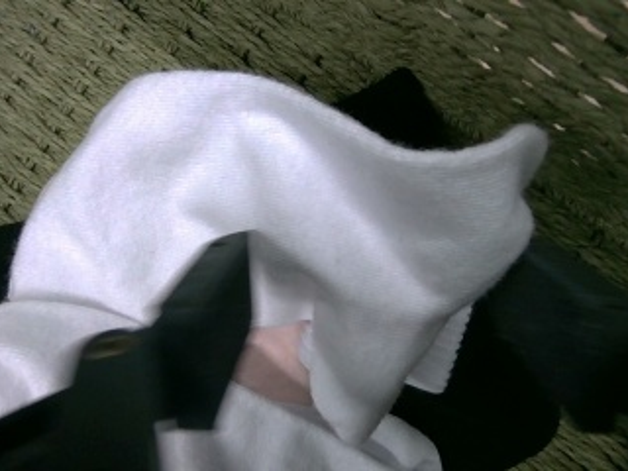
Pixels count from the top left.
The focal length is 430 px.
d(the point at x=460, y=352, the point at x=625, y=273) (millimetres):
66
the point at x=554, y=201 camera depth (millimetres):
149
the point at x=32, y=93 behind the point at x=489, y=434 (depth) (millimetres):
41
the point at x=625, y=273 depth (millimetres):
146
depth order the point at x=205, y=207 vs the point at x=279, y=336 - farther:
point at x=279, y=336
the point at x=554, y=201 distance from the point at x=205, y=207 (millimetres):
123
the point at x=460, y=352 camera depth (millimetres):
148
